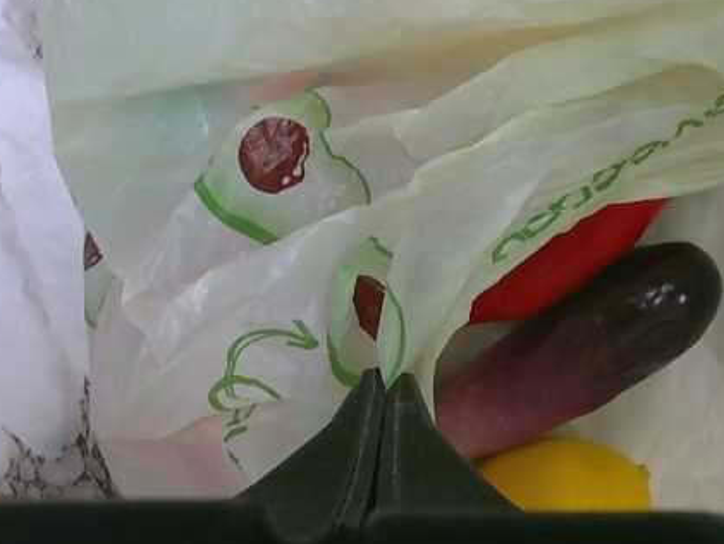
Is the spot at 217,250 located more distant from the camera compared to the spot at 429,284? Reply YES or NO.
YES
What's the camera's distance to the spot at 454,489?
8.0 centimeters
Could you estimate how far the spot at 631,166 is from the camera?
16.2 centimeters
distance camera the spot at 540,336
25.0 centimeters
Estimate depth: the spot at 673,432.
28.5 centimeters
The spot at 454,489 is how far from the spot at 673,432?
24.5 centimeters
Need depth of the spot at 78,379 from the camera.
30.5 centimeters
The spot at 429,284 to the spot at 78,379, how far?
21.6 centimeters
